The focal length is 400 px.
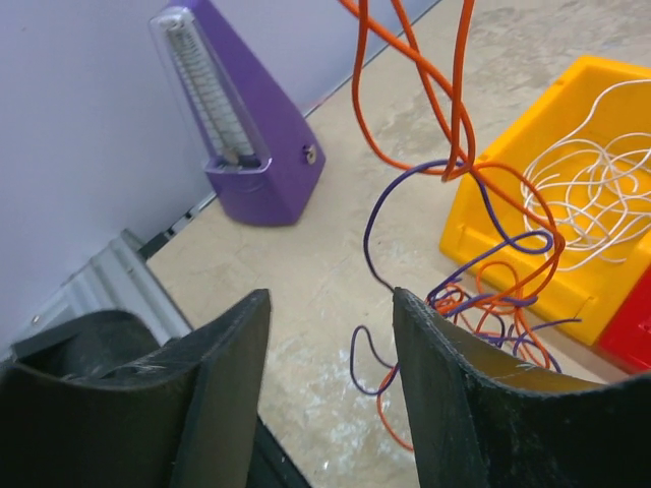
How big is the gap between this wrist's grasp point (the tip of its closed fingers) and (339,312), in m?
0.193

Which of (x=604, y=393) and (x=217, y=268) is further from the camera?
(x=217, y=268)

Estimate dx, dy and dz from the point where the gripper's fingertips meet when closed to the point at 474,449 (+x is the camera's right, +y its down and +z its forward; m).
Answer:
(0.024, 0.014, -0.087)

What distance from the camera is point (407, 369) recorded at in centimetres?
11.4

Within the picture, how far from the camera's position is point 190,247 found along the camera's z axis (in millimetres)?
446

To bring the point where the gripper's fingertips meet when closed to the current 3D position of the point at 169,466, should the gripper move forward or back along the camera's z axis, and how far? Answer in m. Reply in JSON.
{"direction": "back", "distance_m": 0.086}

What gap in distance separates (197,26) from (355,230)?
211mm

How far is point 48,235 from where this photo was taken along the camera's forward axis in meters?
0.438

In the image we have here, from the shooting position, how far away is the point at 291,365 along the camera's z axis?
1.071 ft

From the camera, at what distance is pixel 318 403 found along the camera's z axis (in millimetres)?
301

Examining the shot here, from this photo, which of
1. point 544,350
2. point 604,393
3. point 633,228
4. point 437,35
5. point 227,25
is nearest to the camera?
point 604,393

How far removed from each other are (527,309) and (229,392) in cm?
25.9

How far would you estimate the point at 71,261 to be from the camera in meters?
0.467

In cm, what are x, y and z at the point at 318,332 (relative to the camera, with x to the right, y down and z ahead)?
(-1.2, 6.9, 33.5)

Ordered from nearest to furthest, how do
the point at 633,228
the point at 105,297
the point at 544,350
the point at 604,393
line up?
the point at 604,393
the point at 544,350
the point at 633,228
the point at 105,297

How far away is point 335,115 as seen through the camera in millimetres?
495

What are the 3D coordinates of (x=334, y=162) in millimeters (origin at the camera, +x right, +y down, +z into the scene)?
(1, -98, 447)

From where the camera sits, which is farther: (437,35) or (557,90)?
(437,35)

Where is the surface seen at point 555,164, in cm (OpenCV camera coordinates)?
(18.7, -7.2, 33.4)

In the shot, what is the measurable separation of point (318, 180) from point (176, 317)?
204mm

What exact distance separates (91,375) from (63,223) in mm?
316

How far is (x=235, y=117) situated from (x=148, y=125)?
6.48 inches

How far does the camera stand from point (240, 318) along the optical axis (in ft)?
0.359

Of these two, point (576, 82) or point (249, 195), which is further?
point (249, 195)

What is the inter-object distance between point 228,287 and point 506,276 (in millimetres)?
254

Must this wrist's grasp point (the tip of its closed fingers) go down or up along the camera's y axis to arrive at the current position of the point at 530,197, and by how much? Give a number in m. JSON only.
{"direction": "up", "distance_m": 0.059}

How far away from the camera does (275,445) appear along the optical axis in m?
0.293
